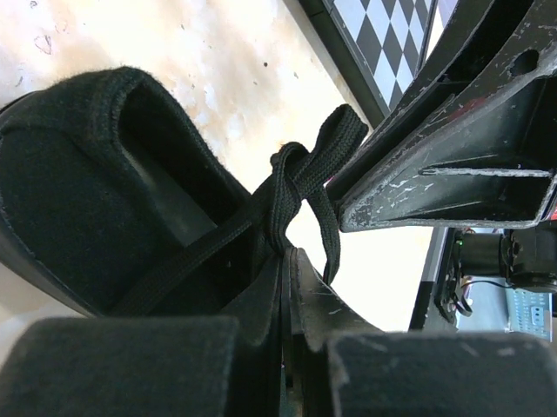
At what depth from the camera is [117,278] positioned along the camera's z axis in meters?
0.117

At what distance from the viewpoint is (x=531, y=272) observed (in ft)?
1.451

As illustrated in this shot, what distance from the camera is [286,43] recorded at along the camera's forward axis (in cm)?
25.2

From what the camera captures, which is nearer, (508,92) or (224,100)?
(508,92)

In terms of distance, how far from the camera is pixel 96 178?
95mm

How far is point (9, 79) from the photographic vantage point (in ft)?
0.426

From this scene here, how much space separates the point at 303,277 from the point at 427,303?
1.331 ft

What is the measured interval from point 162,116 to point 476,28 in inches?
4.62

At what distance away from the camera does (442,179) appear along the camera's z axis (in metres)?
0.142

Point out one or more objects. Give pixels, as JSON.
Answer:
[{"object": "black lace", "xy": [294, 178]}]

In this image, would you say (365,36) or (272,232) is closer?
(272,232)

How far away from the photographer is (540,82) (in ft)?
0.423

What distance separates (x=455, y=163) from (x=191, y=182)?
96 mm

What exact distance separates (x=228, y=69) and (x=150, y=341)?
19.8 cm

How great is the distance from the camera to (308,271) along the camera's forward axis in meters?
0.121

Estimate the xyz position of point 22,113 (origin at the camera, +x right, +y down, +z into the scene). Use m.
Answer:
(-0.065, -0.024, 0.096)

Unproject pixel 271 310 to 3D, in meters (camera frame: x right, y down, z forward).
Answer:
(-0.001, 0.024, 0.088)

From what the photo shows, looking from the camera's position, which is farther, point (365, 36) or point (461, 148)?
point (365, 36)
